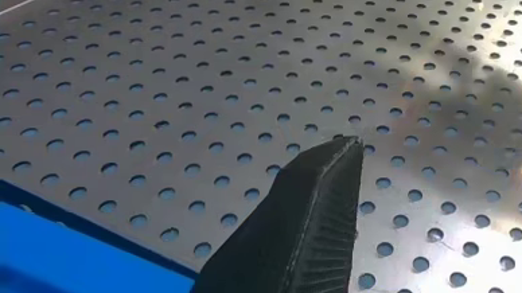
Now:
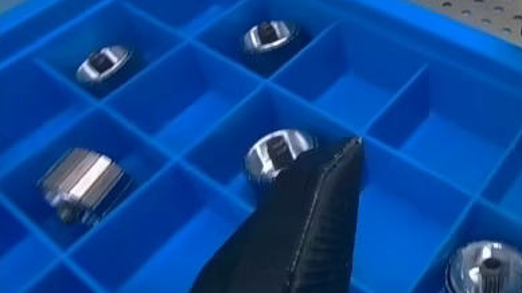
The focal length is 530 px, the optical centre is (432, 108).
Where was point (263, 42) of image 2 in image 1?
out of view
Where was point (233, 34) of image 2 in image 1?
out of view
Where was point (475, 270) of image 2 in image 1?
out of view
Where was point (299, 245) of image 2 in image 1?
on the gripper
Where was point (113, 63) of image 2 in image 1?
out of view
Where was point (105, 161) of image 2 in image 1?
out of view
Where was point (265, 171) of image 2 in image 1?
out of view
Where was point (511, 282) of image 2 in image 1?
out of view
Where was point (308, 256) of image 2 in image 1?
on the gripper
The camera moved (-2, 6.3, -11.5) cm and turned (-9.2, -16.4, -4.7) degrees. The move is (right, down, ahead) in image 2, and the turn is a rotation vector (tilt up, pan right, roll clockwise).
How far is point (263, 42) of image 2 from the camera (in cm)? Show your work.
Match in image 1: out of view, so can't triangulate
Depth by eye: about 28.1 cm
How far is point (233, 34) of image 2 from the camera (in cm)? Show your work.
Match in image 1: out of view, so can't triangulate
Depth by eye: about 28.9 cm
